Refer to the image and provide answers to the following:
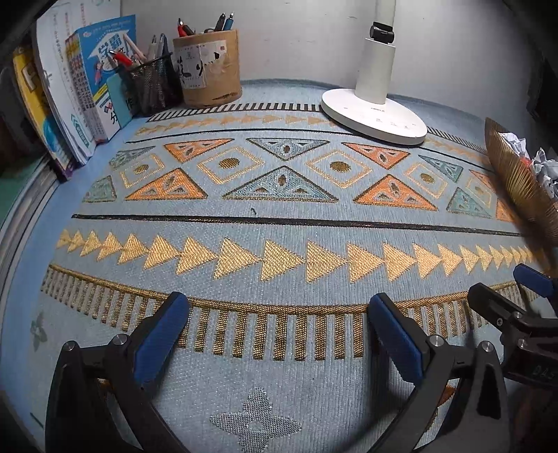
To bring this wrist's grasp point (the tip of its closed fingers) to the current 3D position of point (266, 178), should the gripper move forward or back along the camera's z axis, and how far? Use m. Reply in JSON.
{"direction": "forward", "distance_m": 0.039}

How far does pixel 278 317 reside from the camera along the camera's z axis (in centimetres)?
10.8

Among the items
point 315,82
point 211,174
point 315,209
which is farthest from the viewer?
point 315,82

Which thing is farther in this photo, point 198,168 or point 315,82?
point 315,82

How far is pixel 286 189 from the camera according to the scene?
16.2 cm

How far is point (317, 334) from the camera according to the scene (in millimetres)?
102

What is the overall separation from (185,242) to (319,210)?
0.096 meters

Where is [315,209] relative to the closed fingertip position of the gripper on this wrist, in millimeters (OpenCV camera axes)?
(28, -51, 20)

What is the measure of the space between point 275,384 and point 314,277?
0.209 feet

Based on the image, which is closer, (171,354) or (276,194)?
(171,354)

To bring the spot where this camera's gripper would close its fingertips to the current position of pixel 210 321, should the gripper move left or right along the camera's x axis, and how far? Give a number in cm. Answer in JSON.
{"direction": "left", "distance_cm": 3.6}

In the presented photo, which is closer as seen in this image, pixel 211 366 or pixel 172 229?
pixel 211 366

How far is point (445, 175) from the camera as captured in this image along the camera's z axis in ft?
0.603

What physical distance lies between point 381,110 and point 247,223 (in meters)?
0.248

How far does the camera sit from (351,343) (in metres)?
0.098

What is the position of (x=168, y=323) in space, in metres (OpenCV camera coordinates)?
(-0.050, 0.042, 0.084)

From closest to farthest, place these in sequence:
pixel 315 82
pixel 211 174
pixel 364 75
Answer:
pixel 211 174 < pixel 364 75 < pixel 315 82

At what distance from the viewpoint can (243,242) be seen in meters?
0.135

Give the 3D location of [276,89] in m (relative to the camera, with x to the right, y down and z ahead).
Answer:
(-0.001, -0.243, 0.304)

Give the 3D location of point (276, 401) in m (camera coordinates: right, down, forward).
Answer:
(0.000, 0.083, 0.081)

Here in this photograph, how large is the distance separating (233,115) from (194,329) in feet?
0.820

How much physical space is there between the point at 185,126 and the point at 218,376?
27.0 centimetres

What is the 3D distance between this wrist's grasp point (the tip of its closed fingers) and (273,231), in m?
0.036

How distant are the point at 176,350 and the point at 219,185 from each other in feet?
0.407

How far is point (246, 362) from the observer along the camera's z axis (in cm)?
9.3

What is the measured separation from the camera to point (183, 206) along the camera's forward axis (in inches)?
6.05

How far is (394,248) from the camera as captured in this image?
0.430 ft
